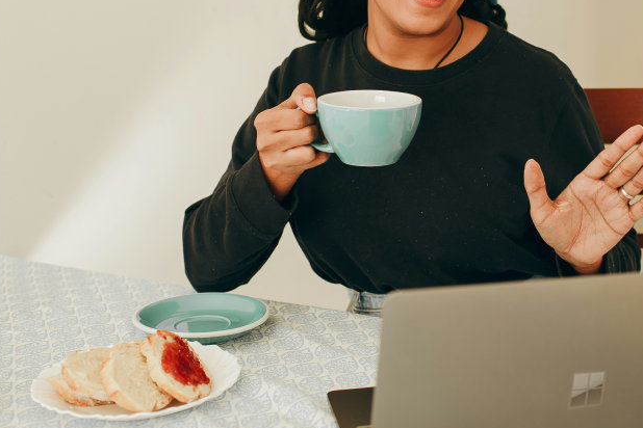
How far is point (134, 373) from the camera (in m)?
0.88
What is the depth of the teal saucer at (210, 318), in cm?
113.3
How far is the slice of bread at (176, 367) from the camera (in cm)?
90.2
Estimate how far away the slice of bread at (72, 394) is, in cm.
88.9
